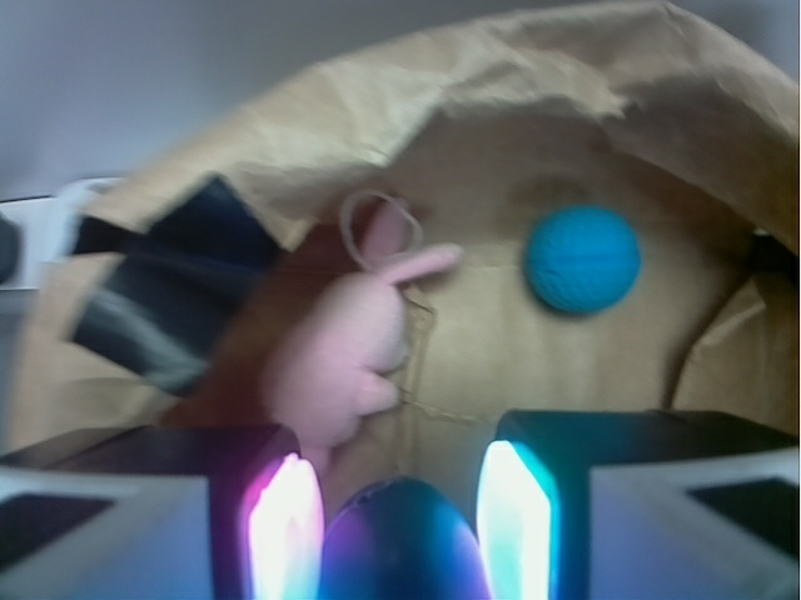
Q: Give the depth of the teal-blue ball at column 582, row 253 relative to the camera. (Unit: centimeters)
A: 13.7 cm.
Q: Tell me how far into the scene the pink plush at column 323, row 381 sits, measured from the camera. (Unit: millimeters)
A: 138 mm.
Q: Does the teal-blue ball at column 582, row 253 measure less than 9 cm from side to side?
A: Yes.
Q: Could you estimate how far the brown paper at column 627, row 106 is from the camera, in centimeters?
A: 9.3 cm.
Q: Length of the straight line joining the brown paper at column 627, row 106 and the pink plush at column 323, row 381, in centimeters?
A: 11.5 cm.
